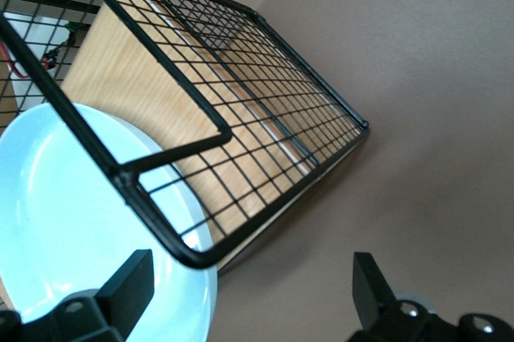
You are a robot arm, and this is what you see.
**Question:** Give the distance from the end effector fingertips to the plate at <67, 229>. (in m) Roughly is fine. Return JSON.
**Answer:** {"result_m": 0.15}

